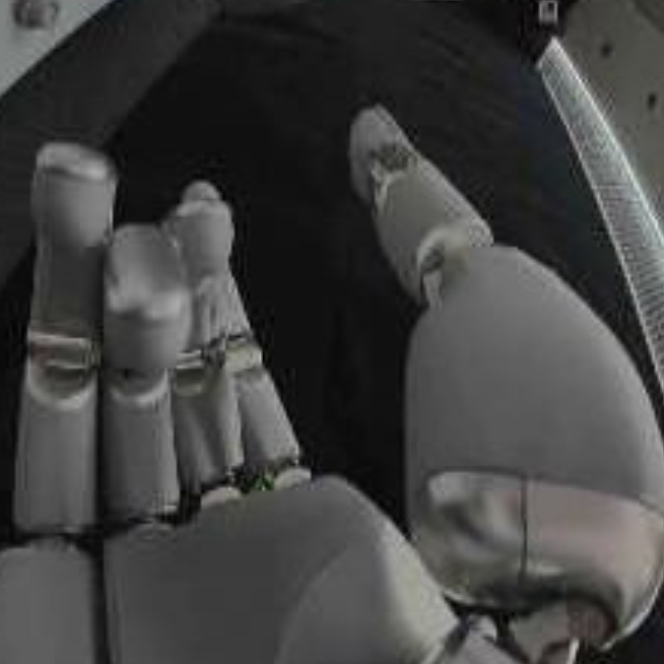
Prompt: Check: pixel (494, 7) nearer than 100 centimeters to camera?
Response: No

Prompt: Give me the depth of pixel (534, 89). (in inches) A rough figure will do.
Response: 82 inches

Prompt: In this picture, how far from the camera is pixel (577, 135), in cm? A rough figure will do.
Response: 196 centimeters

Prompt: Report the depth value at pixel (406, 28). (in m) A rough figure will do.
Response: 1.61 meters

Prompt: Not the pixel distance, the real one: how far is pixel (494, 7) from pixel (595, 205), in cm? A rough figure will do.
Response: 129 centimeters

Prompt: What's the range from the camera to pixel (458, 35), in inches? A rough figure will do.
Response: 75 inches

